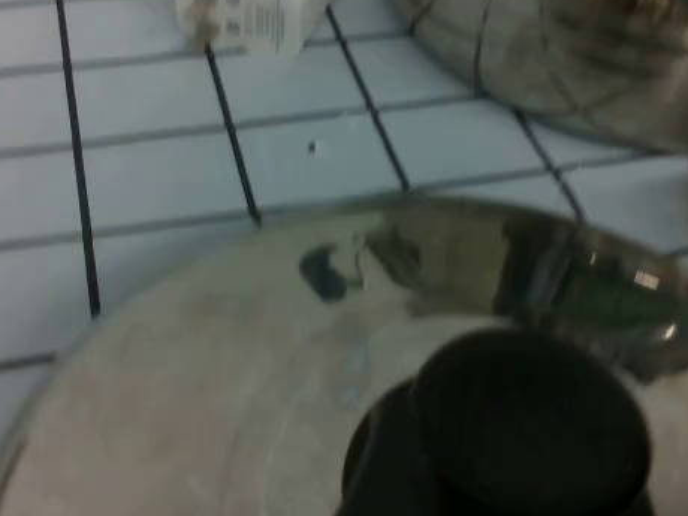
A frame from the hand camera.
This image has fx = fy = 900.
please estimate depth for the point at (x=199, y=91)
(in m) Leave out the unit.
0.293

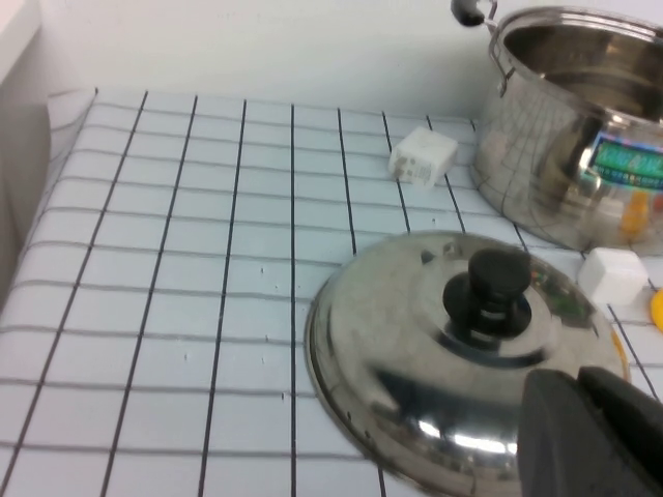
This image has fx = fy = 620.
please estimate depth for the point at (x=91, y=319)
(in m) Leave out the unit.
0.387

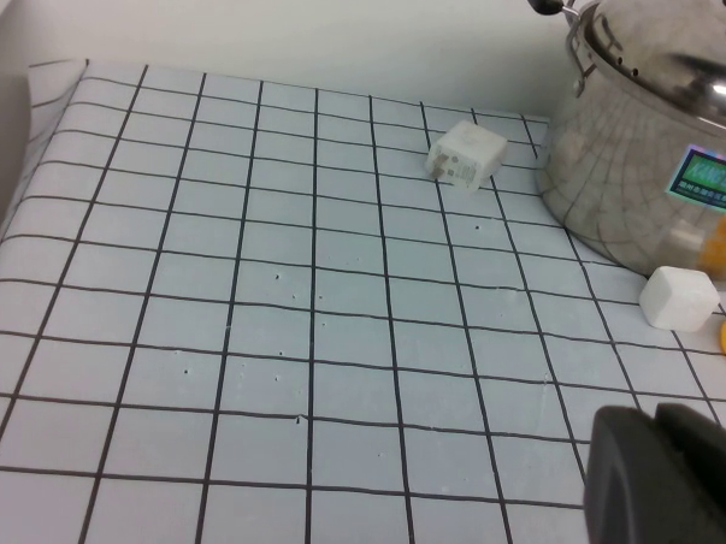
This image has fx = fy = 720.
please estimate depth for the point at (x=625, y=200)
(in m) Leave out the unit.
0.496

